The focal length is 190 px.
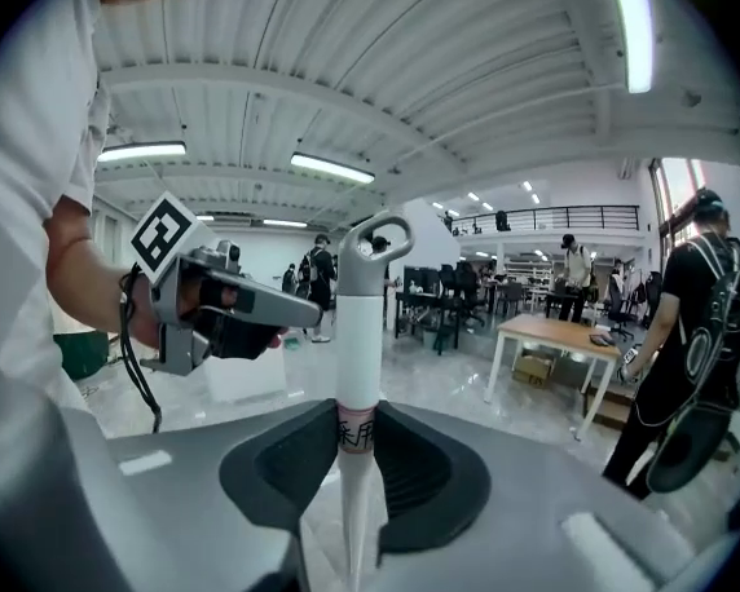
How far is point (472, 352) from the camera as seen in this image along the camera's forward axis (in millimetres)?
2755

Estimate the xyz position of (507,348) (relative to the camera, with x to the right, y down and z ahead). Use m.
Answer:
(1.982, 0.730, 2.430)

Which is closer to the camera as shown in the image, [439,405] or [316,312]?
[316,312]

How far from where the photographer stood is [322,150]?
7.492 feet

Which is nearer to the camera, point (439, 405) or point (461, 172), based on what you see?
point (439, 405)

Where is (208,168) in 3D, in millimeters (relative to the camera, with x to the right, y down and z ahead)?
(-2410, -1977, 2145)

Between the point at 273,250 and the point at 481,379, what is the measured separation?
5.484 meters

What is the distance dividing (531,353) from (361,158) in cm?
349.0

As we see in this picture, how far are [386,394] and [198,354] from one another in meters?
1.949

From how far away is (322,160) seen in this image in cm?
209.8

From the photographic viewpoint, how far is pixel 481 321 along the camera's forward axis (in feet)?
10.762

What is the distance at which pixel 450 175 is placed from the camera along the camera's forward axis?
2614mm

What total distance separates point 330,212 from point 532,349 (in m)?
5.125

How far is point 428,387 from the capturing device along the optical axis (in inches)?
76.18

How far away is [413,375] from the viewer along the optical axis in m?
2.185

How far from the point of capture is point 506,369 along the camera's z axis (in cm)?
222.7

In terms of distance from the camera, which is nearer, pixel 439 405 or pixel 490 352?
pixel 439 405

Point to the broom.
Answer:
(360, 354)
